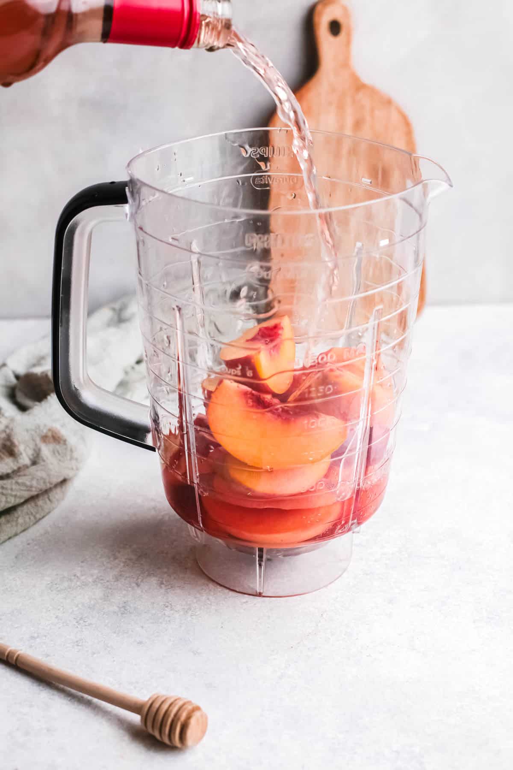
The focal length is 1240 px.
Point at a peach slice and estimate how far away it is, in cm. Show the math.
Location: (270, 429)
Endpoints: (207, 410), (337, 446)
Span in the image = √((337 − 207)² + (446 − 410)²) = 135 px
True span ≈ 6.3 cm
Depth = focal length × true span / span in the image = 1240 × 6.3 / 135 = 57.9 cm
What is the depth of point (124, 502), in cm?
72.3
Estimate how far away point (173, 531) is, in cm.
69.3
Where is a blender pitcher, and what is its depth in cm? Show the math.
Location: (260, 340)
Endpoints: (253, 132), (268, 594)
Span in the image = √((268 − 253)² + (594 − 132)²) = 462 px
True span ≈ 22.7 cm
Depth = focal length × true span / span in the image = 1240 × 22.7 / 462 = 60.9 cm
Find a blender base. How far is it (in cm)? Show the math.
Location: (273, 566)
Endpoints: (198, 563), (347, 566)
Span in the image = √((347 − 198)² + (566 − 563)²) = 149 px
True span ≈ 7.9 cm
Depth = focal length × true span / span in the image = 1240 × 7.9 / 149 = 65.7 cm
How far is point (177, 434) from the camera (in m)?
0.622
